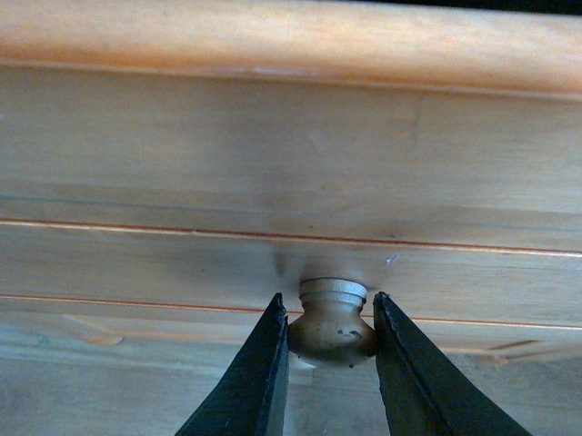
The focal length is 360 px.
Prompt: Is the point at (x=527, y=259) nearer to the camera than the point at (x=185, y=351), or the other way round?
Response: The point at (x=527, y=259)

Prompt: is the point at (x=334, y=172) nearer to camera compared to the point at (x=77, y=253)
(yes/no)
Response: Yes

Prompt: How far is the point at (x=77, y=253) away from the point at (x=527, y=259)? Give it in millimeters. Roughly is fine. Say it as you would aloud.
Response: Ninety-four millimetres

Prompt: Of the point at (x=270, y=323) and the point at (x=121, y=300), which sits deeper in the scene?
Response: The point at (x=121, y=300)

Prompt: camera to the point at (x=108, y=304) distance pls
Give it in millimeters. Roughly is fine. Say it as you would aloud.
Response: One hundred twenty-eight millimetres

